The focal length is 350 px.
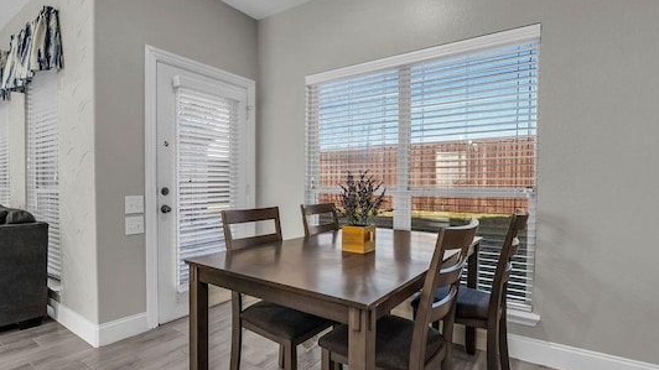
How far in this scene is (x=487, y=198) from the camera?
7.82ft

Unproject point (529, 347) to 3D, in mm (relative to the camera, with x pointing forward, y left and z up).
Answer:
(2189, -1256, -1020)

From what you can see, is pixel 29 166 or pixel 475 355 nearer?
pixel 475 355

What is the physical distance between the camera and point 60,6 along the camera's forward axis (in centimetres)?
265

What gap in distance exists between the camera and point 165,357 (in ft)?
7.29

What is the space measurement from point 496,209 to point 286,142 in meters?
1.90

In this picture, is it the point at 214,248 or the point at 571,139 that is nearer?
the point at 571,139

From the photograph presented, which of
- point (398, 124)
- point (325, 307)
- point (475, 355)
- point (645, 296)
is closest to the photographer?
point (325, 307)

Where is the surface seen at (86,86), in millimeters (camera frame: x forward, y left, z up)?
(2378, 1686, 686)

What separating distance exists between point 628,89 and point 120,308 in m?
3.47

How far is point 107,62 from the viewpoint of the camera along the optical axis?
2366mm

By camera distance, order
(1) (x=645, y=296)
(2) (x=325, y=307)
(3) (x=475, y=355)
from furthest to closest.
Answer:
(3) (x=475, y=355) → (1) (x=645, y=296) → (2) (x=325, y=307)

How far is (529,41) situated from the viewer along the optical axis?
7.25 feet

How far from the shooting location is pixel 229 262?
1.52 m

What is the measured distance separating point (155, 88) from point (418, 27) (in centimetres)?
204

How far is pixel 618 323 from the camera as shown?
1948 mm

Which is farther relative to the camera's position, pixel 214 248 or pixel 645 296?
pixel 214 248

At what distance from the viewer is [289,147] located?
10.8ft

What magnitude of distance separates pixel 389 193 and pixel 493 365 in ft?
4.65

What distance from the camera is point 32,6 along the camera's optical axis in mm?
3091

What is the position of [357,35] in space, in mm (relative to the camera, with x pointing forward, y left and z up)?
(2888, -229, 1243)

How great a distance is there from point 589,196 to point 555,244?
0.34 m

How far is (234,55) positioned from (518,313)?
3124mm
